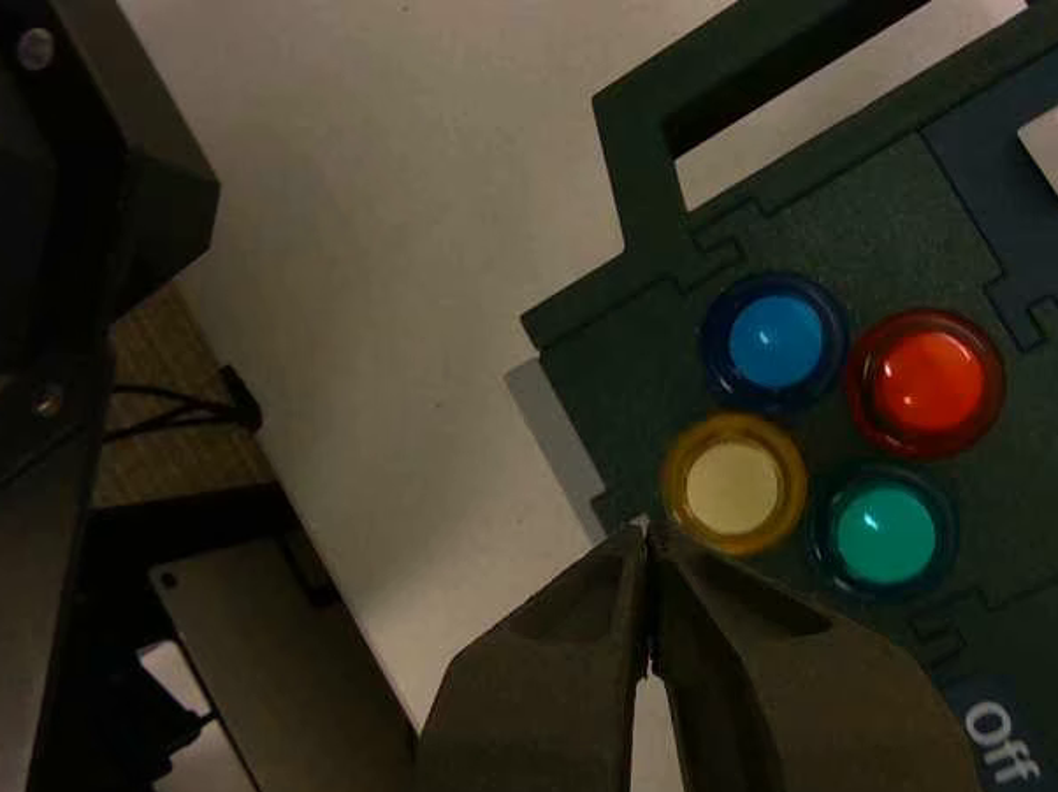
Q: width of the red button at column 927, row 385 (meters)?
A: 0.031 m
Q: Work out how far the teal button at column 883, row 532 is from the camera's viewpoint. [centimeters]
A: 15.7 cm
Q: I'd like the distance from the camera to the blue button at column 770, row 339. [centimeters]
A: 16.1 cm
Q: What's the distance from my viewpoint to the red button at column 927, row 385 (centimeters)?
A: 15.5 cm
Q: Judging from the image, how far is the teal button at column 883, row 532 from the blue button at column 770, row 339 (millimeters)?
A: 47 mm
